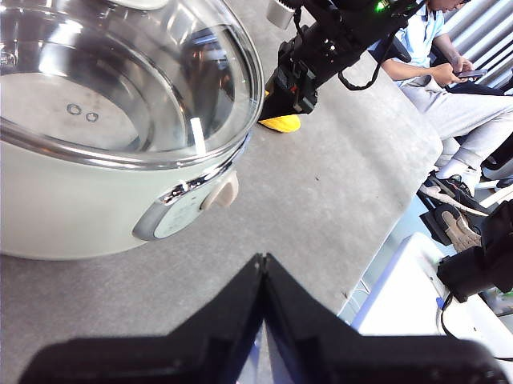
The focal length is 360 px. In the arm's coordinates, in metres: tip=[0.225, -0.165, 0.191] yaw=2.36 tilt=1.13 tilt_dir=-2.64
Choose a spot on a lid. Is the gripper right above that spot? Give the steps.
Lid: at (109, 84)
Going straight down, the gripper lands at: (126, 376)
Offset right in the picture ≈ -0.083 m
Offset up in the picture ≈ 0.234 m
Picture right, in the arm's axes = (cos(yaw), sin(yaw)) = (cos(2.36), sin(2.36)) = (-0.710, 0.704)
Picture up, in the arm's axes = (-sin(yaw), cos(yaw)) = (-0.704, -0.710)
Move = offset right × picture right + offset up × picture up = -0.083 × (-0.710, 0.704) + 0.234 × (-0.704, -0.710) = (-0.106, -0.225) m
Target = tip + move = (0.225, -0.165) + (-0.106, -0.225) = (0.119, -0.390) m
Distance to move = √((-0.106)² + (-0.225)²) = 0.249 m
Lined up (within 0.02 m)? 0.249 ≥ 0.02, so no
